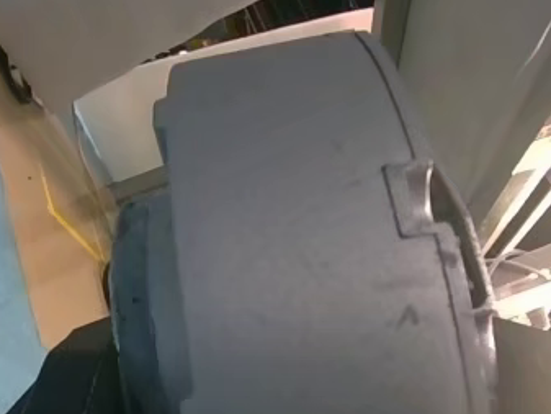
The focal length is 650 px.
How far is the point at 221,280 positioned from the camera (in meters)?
0.07

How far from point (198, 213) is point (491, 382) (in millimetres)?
38

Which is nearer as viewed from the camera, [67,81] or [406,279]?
[406,279]

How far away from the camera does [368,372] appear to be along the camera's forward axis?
0.220 ft

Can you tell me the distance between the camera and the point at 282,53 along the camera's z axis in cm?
9.3

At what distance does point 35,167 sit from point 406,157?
0.57 m

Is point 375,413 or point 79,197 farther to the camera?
point 79,197

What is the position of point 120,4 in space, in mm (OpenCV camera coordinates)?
(-143, -186, 600)

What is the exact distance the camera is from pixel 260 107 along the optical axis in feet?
0.28

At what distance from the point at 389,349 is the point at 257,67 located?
0.143ft

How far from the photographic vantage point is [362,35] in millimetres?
94

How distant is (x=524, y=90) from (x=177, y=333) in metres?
0.50

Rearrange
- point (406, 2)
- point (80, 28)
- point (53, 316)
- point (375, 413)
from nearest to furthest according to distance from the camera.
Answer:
1. point (375, 413)
2. point (53, 316)
3. point (80, 28)
4. point (406, 2)

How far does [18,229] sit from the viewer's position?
1.539 ft

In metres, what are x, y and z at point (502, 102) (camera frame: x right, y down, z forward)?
(0.183, -0.083, 0.542)

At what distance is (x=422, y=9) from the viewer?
2.304ft

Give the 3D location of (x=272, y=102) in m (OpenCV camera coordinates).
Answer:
(0.000, -0.013, 0.086)

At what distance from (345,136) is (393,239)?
0.051ft

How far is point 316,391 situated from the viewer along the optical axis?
0.218ft

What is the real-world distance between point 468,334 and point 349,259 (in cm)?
1.5

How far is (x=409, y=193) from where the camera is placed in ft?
0.25

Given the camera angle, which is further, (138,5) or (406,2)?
(406,2)

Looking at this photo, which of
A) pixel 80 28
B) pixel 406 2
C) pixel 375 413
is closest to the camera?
pixel 375 413
